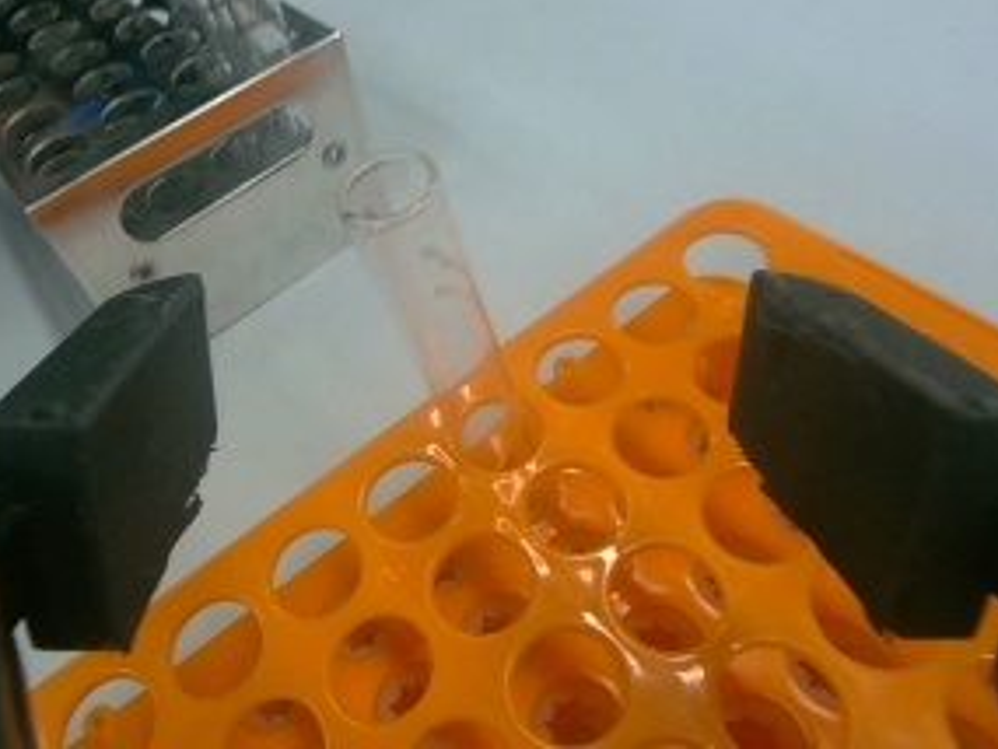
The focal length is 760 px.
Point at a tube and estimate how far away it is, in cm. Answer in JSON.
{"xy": [390, 197], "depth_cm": 10.6}
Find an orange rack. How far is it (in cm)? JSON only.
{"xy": [583, 600], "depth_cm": 13.1}
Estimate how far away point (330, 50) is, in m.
0.225
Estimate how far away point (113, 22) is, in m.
0.256
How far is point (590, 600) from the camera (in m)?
0.131
